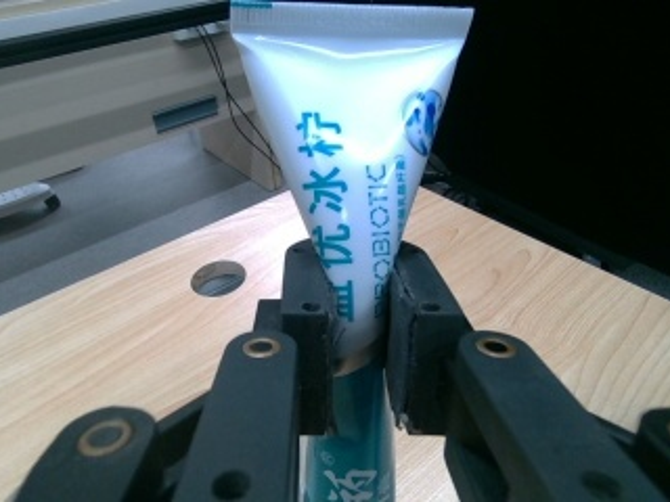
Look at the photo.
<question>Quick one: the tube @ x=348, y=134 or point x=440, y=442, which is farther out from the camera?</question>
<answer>point x=440, y=442</answer>
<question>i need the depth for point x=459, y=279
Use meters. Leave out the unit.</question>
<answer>0.389</answer>
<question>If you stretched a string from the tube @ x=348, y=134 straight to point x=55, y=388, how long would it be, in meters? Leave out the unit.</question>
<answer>0.328</answer>
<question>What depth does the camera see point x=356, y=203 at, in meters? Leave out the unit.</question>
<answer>0.086</answer>
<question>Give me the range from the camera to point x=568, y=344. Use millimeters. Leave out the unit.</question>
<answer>330</answer>
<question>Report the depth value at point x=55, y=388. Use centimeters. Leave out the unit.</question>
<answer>31.1</answer>
